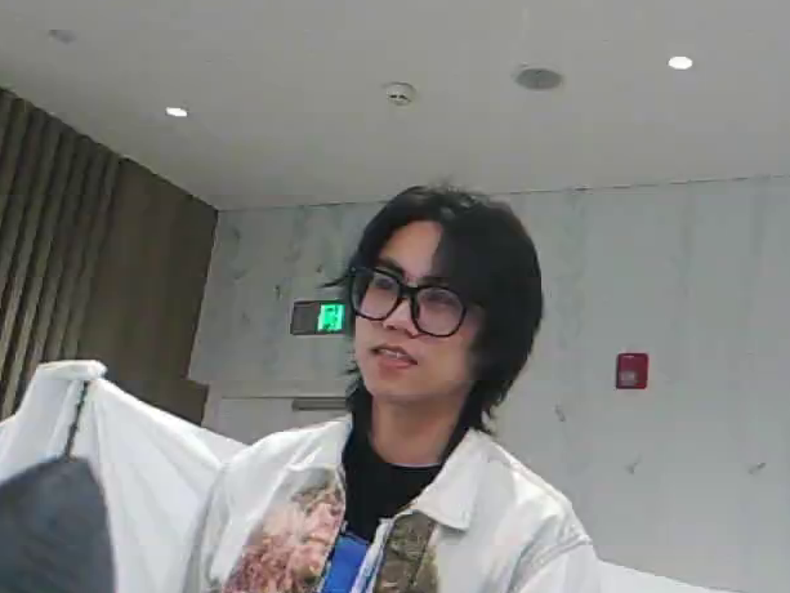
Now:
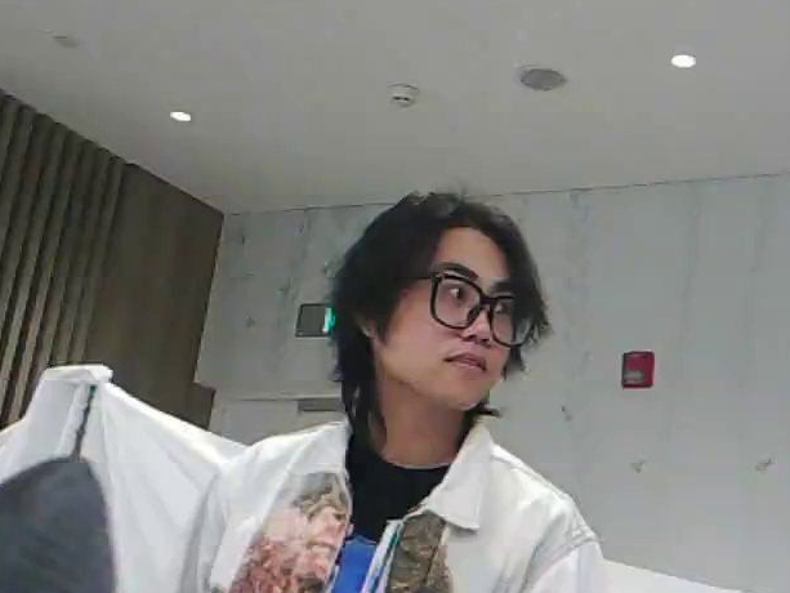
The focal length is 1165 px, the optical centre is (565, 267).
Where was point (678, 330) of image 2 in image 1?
[673, 331]
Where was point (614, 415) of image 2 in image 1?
[607, 417]
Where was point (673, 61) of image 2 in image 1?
[670, 62]
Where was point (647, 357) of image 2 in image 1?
[641, 359]
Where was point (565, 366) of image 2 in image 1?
[558, 367]
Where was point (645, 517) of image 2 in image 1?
[637, 519]
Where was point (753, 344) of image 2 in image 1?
[747, 347]
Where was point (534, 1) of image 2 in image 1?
[532, 1]
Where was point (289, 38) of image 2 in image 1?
[286, 35]
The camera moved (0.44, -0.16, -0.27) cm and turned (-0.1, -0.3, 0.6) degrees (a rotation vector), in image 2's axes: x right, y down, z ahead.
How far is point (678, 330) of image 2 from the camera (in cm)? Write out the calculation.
In image 1: (673, 331)
Lens distortion: small
Corrected for the turn = (673, 331) rotated by (0.1, 0.3, -0.6) degrees = (680, 328)
Parallax in x = 680 - 678 = 2 px, too small to triangulate
Depth by eye ≈ 418.5 cm
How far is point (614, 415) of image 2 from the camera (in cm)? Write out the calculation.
In image 1: (607, 417)
Lens distortion: small
Corrected for the turn = (607, 417) rotated by (0.1, 0.3, -0.6) degrees = (615, 414)
Parallax in x = 615 - 614 = 1 px, too small to triangulate
Depth by eye ≈ 417.1 cm
